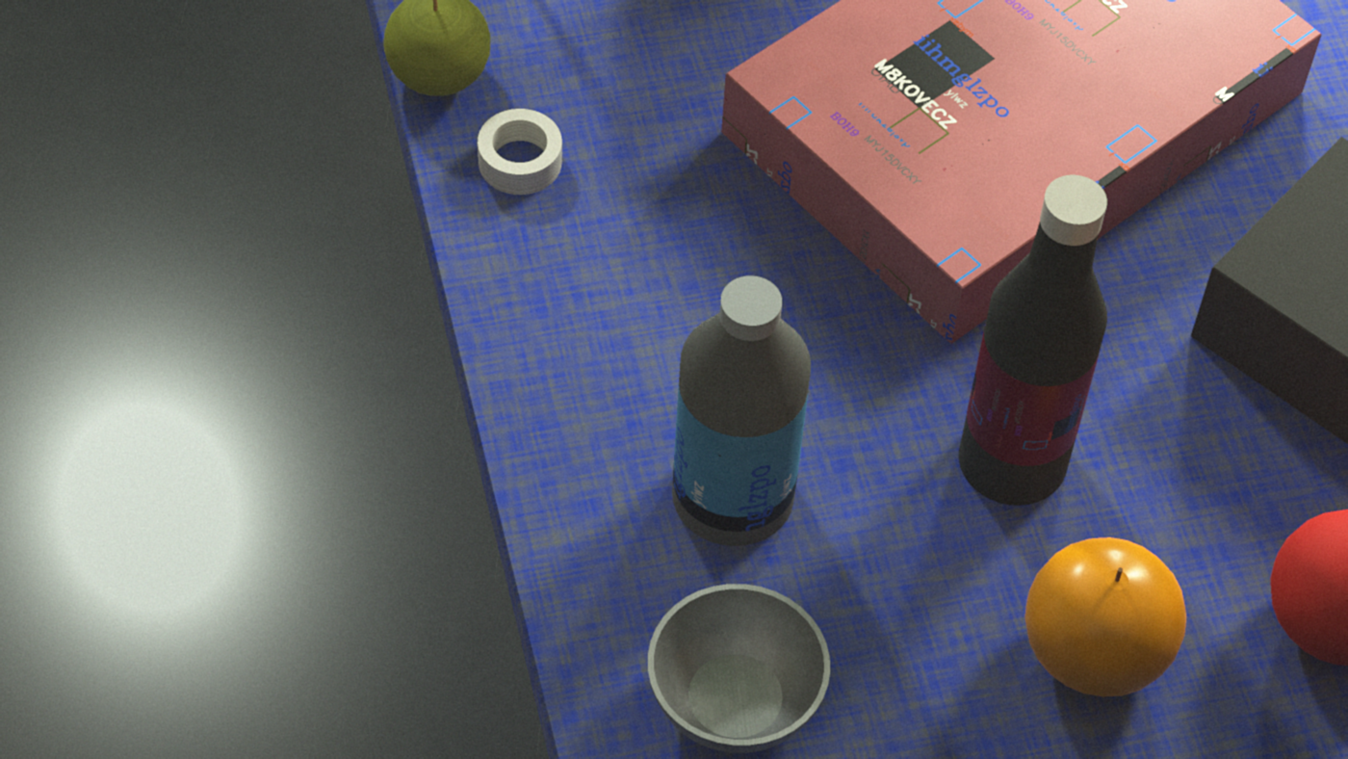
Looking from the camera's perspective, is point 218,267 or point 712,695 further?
point 218,267

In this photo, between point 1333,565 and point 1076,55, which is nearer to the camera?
point 1333,565

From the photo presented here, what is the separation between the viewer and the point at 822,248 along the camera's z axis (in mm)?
1646

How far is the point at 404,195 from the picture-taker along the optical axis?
2.615 meters

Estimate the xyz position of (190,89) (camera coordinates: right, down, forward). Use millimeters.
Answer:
(-452, -271, 2677)

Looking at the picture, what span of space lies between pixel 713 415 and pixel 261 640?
3.290 ft

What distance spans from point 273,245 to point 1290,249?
122.5 centimetres

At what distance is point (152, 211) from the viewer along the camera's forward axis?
2.595 metres

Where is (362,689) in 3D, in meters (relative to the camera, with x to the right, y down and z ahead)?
(-0.253, 0.251, 2.329)

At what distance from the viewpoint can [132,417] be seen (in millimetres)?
2469

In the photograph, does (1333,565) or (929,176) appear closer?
(1333,565)

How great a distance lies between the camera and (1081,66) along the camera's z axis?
1658 millimetres

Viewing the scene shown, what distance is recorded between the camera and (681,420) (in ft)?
4.826

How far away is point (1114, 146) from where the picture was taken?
5.334 feet

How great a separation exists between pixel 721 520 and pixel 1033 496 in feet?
0.567

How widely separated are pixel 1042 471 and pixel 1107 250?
7.22 inches

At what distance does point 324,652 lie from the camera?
7.698ft

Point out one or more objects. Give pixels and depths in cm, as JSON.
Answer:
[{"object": "bowl", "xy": [738, 667], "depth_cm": 148.6}, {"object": "box", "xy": [999, 118], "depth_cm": 163.4}]
